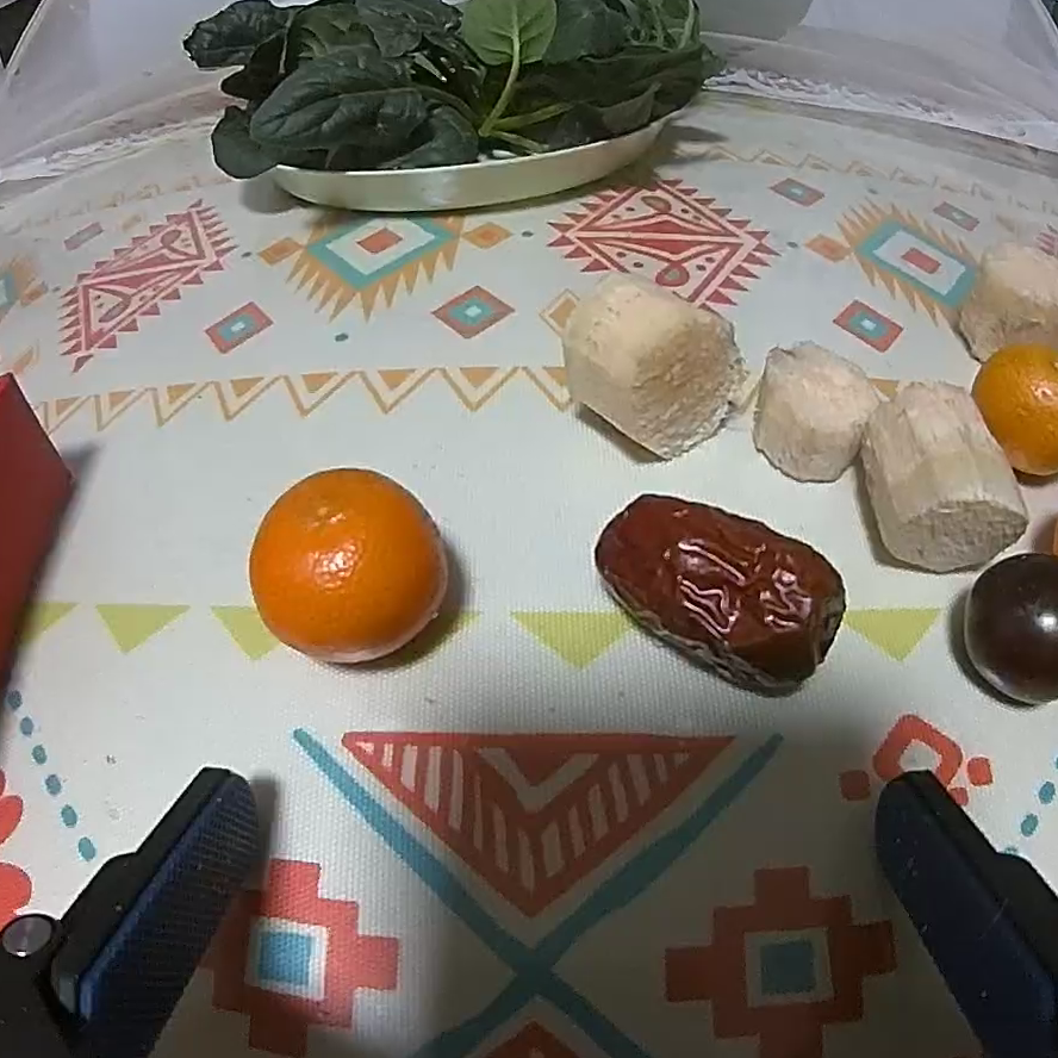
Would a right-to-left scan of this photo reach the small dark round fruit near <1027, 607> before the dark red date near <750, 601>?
Yes.
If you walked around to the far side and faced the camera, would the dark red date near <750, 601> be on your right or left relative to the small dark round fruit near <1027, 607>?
Right.
